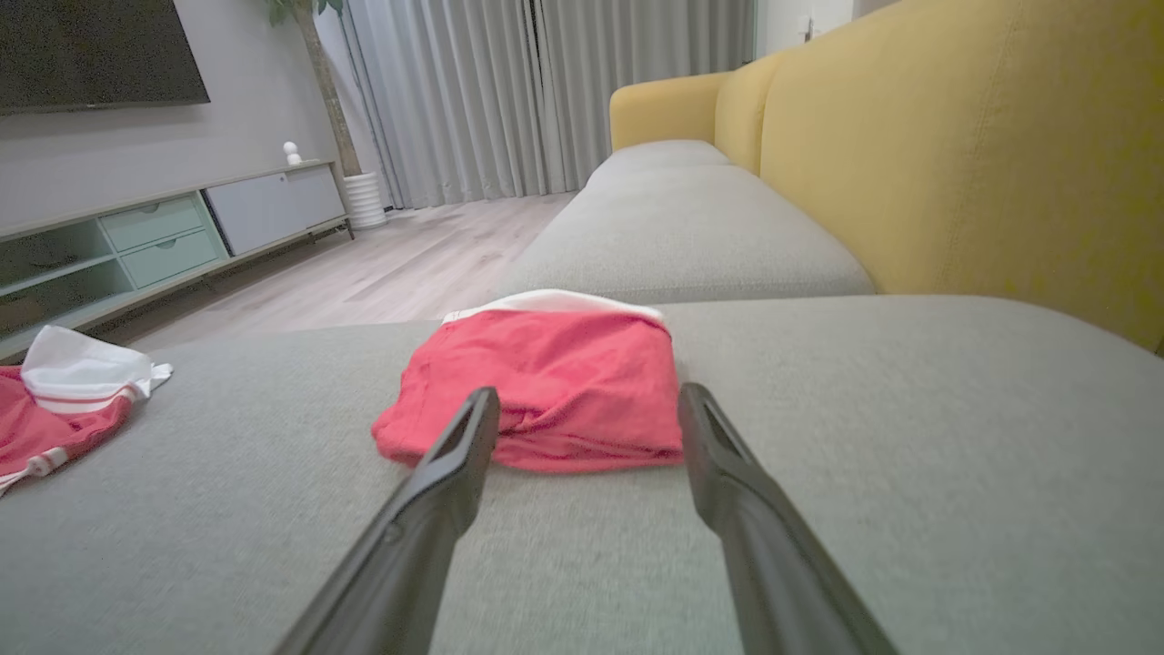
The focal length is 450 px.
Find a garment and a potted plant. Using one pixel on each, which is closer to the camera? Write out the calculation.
Garment: at (567, 348), depth ≈ 29.1 cm
Potted plant: at (361, 183), depth ≈ 305.3 cm
Comparison: 29.1 < 305.3
Closer: garment
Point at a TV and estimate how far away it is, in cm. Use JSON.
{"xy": [95, 53], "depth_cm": 170.5}
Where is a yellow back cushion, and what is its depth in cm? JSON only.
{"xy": [964, 115], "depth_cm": 45.5}
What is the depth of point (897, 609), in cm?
16.7
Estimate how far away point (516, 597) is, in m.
0.189
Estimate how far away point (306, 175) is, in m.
2.533
